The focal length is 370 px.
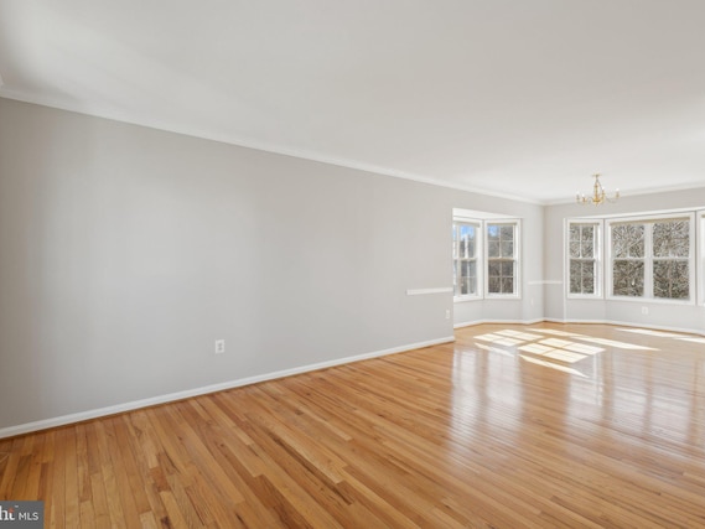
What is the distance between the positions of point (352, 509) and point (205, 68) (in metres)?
2.72

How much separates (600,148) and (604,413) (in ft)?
8.92

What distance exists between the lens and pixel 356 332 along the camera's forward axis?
4562 millimetres

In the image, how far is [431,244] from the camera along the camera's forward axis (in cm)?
542

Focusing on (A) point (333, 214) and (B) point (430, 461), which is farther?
(A) point (333, 214)

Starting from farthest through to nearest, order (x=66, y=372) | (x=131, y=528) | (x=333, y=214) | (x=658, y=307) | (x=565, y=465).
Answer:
(x=658, y=307)
(x=333, y=214)
(x=66, y=372)
(x=565, y=465)
(x=131, y=528)

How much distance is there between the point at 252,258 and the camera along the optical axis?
371cm

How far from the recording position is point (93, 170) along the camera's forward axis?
2.92 m

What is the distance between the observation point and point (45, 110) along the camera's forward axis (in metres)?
2.75

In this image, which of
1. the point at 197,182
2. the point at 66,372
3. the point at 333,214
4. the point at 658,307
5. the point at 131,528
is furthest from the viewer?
the point at 658,307

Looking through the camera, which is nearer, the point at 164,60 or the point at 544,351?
the point at 164,60

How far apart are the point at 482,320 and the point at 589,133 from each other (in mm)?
4468

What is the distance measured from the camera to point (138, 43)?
212 cm

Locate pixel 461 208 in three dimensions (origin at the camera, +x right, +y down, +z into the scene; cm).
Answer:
(175, -90, 595)

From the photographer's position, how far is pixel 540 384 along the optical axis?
3685 millimetres

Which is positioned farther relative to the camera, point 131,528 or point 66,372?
point 66,372

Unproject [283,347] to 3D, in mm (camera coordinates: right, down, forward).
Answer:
(-736, 882, 3941)

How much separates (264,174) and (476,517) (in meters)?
3.31

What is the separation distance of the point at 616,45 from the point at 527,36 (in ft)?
1.77

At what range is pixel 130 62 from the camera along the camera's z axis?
2.32m

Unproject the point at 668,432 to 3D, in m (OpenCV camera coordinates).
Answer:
(2.27, 1.21, 2.65)

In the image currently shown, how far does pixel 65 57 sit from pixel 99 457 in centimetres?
248

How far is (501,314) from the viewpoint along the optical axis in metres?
7.31
